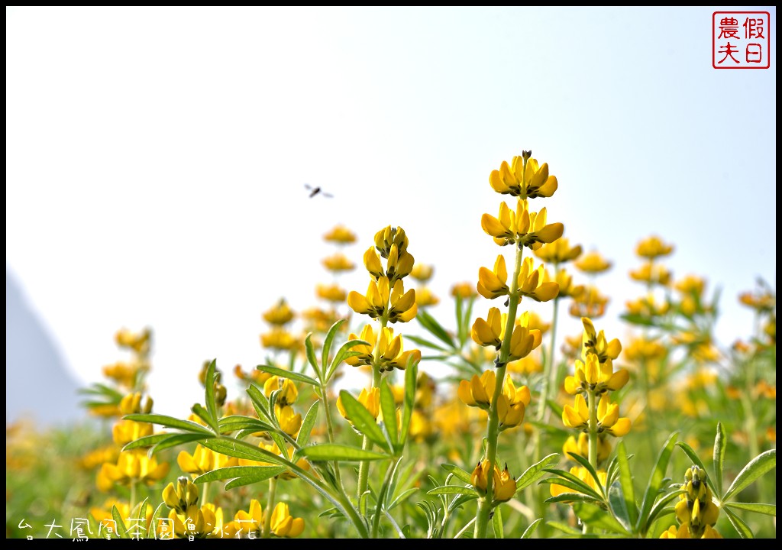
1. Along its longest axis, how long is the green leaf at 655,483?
43 mm
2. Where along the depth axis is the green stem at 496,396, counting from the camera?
377 mm
